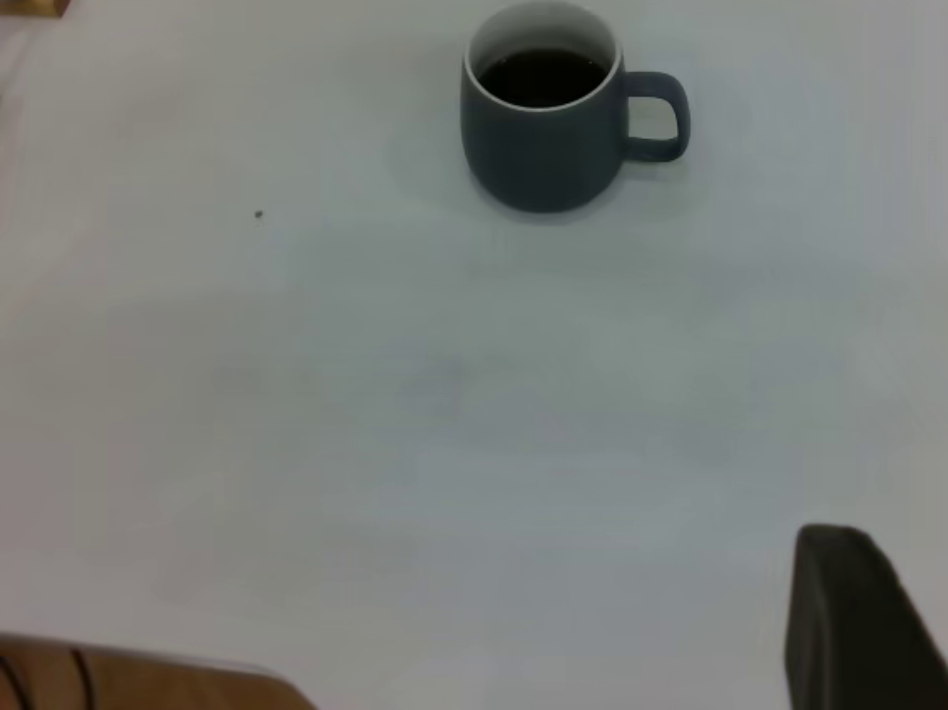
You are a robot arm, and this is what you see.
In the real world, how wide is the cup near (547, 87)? 101 mm
